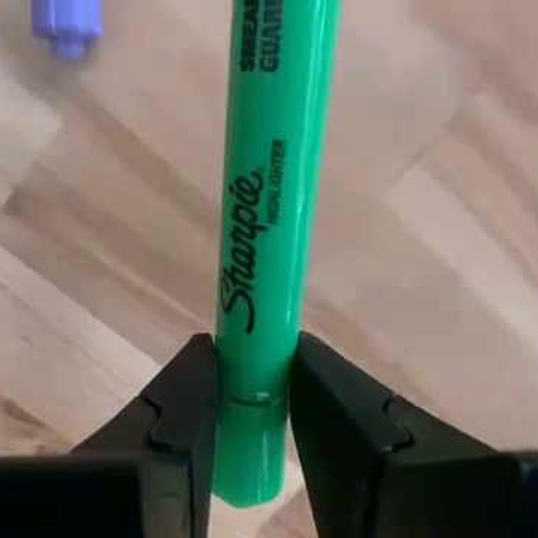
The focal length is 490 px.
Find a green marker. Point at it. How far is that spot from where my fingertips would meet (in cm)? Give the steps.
Where the fingertips would meet: at (256, 352), depth ≈ 10.9 cm
Green marker: at (284, 29), depth ≈ 7.8 cm
Forward = object depth - fingertip depth = 7.8 - 10.9 = -3.1 cm
Right of the fingertips ≈ 0.2 cm
Down from the fingertips ≈ -5.7 cm
Distance = √(forward² + right² + down²) = √((-3.1)² + 0.2² + (-5.7)²) = 6.5 cm
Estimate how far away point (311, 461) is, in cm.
8.5
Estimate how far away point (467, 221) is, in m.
0.155
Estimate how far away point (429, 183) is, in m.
0.151
